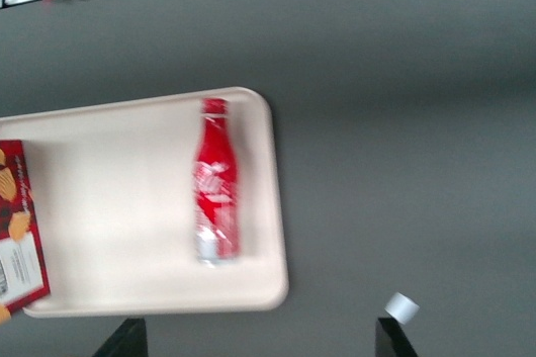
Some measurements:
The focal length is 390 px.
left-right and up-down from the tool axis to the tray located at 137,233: 17.7 cm left, then 4.3 cm down.
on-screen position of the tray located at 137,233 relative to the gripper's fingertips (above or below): Above.
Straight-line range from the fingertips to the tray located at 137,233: 38.4 cm.
